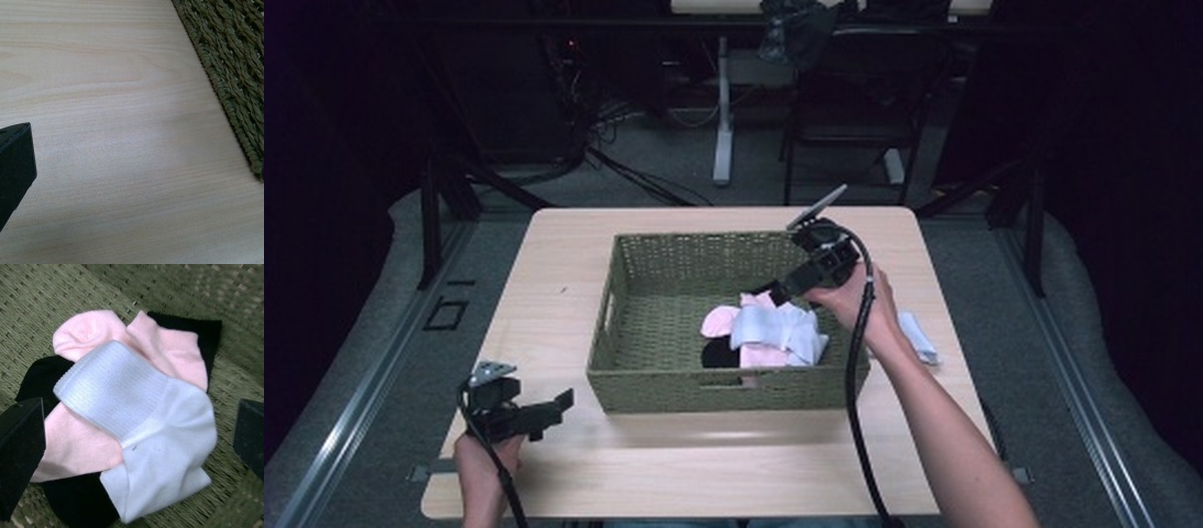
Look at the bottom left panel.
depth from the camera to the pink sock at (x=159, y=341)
226 millimetres.
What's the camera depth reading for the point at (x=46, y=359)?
242 millimetres.
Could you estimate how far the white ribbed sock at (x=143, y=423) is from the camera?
209 millimetres.
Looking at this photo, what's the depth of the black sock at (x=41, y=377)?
240 millimetres.
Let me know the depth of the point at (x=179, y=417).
206 millimetres.
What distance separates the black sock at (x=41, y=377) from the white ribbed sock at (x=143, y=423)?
116 millimetres.
